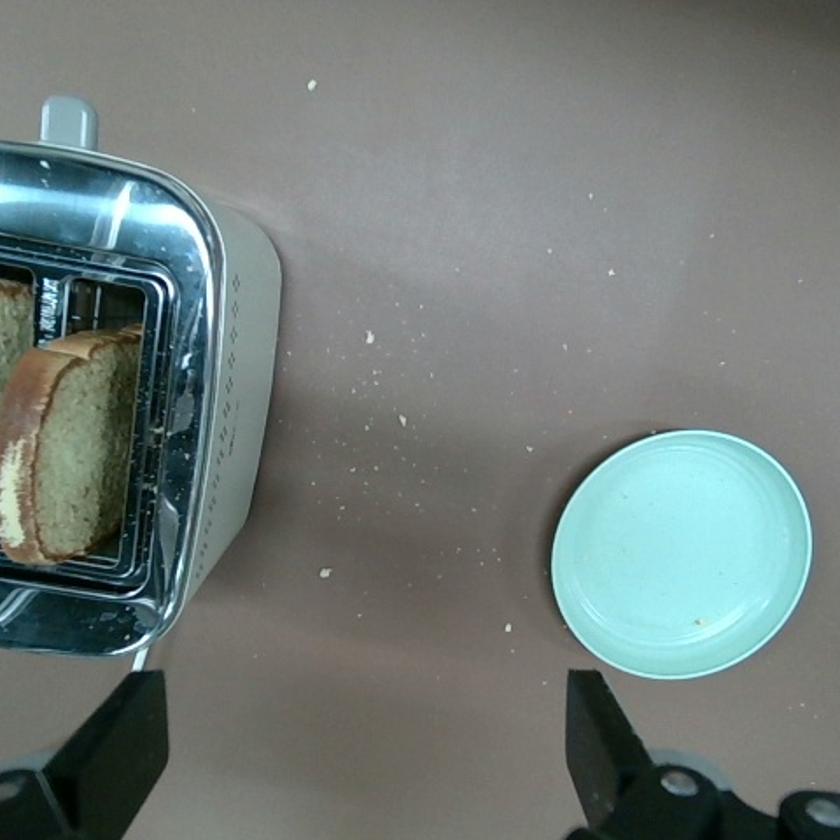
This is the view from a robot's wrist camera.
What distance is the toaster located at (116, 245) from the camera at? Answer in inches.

12.0in

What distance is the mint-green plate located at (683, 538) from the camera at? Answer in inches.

20.7in

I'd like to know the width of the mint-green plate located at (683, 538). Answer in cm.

19.8cm

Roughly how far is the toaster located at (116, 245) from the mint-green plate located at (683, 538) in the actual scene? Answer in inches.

17.4in

